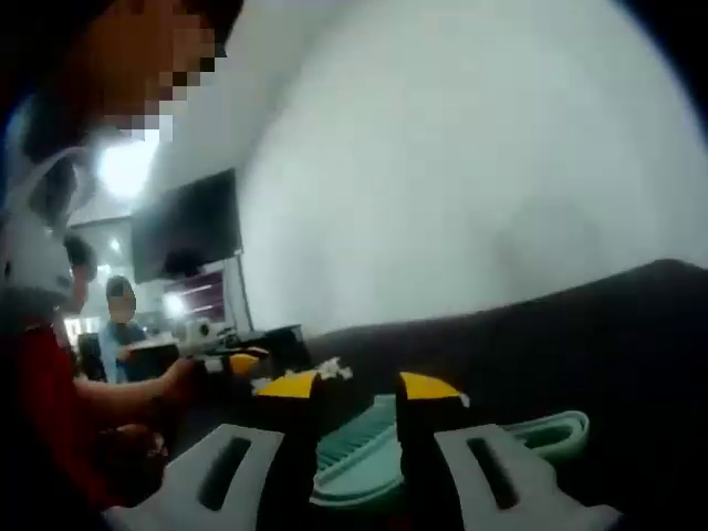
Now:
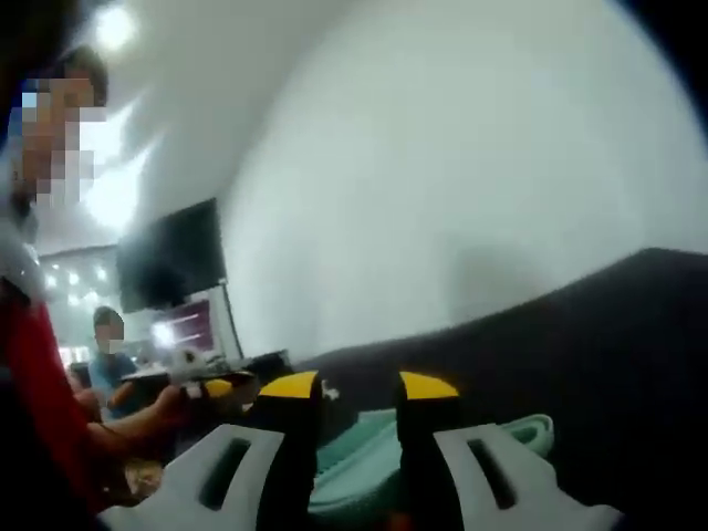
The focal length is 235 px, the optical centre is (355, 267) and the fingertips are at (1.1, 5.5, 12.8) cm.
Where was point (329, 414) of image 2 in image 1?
[342, 395]
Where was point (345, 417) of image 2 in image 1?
[360, 399]
